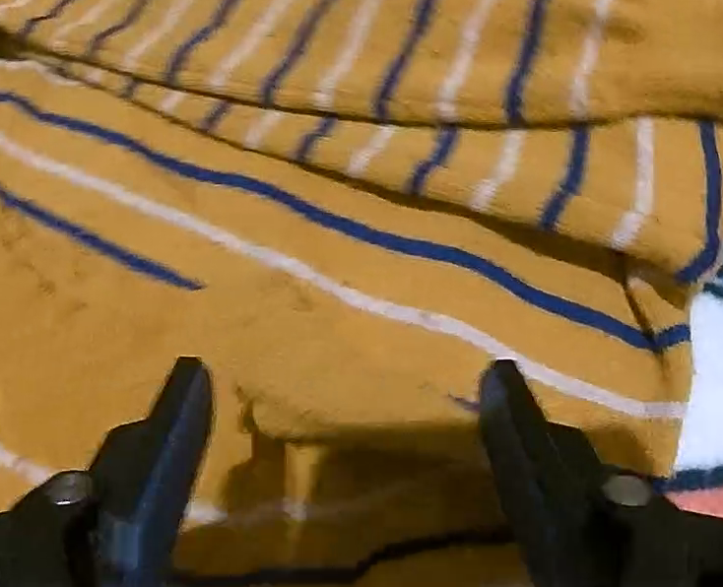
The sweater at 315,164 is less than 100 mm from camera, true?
Nope.
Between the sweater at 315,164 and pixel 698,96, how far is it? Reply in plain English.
The real-world distance between pixel 698,96 and the sweater at 315,164 is approximately 127 mm.
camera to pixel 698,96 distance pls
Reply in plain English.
Measured from the camera, pixel 698,96 is 157 mm away.
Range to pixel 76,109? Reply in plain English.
Pixel 76,109 appears at a camera distance of 231 mm.
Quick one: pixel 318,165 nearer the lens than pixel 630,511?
Nope.
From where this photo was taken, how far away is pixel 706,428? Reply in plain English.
Seen from the camera, pixel 706,428 lies at a depth of 157 mm.
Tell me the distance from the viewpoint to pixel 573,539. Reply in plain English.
Pixel 573,539 is at a depth of 75 mm.
